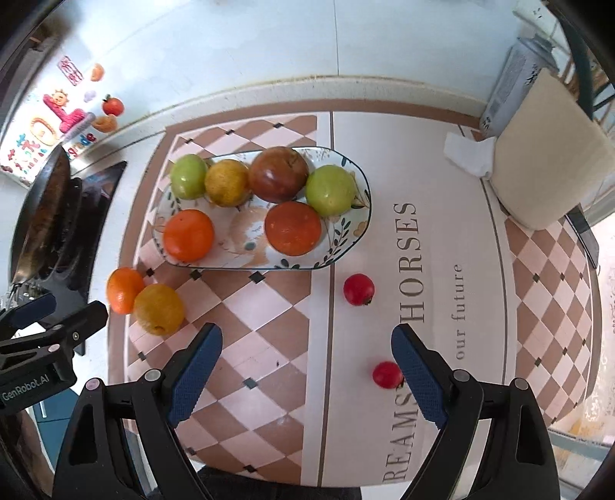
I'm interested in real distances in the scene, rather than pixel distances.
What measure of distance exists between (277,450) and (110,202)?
50.6 cm

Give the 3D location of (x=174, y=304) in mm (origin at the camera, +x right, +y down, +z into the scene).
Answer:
(-144, 48, 230)

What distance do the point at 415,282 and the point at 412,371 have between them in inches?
7.00

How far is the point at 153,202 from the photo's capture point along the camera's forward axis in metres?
0.321

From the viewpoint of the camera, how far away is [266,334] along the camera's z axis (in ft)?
0.808

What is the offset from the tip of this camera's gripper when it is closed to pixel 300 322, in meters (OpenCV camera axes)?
(-0.007, 0.029, 0.117)

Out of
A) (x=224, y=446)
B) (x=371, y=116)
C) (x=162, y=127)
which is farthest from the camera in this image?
(x=162, y=127)

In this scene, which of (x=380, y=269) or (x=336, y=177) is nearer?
(x=336, y=177)

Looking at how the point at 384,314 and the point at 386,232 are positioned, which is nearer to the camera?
the point at 384,314

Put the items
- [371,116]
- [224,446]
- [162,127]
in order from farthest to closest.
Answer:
1. [162,127]
2. [371,116]
3. [224,446]

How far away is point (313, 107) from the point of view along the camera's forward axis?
1.098 feet

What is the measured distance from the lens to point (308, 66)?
0.281m

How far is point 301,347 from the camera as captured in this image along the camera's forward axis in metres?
0.238

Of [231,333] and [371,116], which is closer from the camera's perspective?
[231,333]

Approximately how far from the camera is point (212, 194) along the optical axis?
0.807ft

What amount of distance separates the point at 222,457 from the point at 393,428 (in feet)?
0.683

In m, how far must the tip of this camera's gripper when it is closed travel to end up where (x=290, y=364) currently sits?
0.129

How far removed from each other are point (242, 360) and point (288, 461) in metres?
0.136

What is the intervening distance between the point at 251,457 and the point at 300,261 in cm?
24.1

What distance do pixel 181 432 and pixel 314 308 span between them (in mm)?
247

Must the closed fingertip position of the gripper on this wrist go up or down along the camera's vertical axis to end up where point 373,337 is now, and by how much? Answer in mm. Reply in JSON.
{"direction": "down", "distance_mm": 43}

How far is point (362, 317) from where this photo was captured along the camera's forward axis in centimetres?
24.0

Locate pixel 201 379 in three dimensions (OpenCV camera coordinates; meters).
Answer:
(-0.044, 0.049, 0.084)

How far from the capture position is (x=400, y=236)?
259mm

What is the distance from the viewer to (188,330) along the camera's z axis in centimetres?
25.7

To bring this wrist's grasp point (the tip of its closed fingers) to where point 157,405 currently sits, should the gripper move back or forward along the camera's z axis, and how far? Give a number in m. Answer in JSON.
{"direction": "back", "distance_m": 0.074}

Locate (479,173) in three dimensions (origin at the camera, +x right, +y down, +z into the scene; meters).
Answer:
(0.254, -0.128, 0.261)
